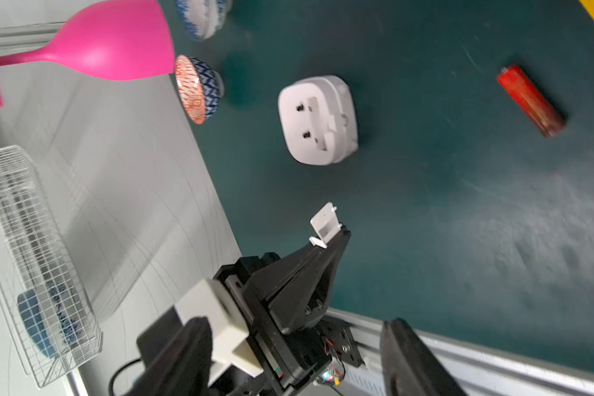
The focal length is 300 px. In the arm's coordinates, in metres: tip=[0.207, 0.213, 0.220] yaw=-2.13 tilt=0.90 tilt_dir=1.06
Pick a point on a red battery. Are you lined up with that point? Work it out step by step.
Red battery: at (548, 120)
Going straight down, the gripper lands at: (525, 150)
Gap right in the picture ≈ 0.007 m
Gap up in the picture ≈ 0.025 m
Picture right, in the arm's axes = (cos(yaw), sin(yaw)) = (cos(-2.13), sin(-2.13)) = (-0.531, -0.848)
Picture up, in the arm's axes = (-sin(yaw), cos(yaw)) = (0.848, -0.531)
Move = gap right × picture right + gap up × picture up = 0.007 × (-0.531, -0.848) + 0.025 × (0.848, -0.531) = (0.017, -0.019) m
New position = tip + move = (0.207, 0.213) + (0.017, -0.019) = (0.224, 0.194) m
Distance to move = √(0.017² + (-0.019)²) = 0.025 m
Lined up (within 0.02 m)? 0.025 ≥ 0.02, so no
